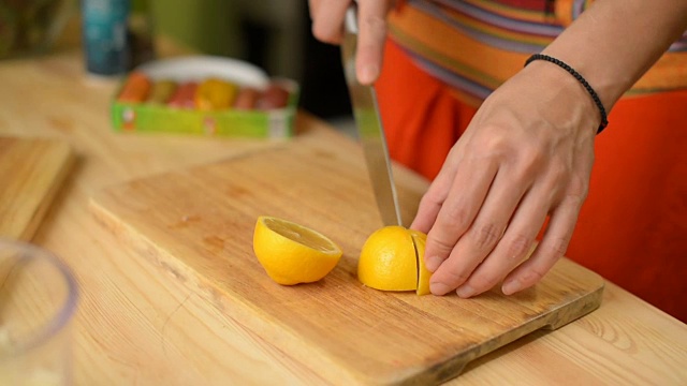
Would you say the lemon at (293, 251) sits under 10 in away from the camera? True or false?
false
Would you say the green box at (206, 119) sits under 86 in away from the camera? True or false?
true
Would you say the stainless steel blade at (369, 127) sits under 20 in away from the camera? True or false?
false
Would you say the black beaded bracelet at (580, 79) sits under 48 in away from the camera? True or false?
true
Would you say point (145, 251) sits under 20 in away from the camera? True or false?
false
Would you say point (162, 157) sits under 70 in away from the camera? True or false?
true
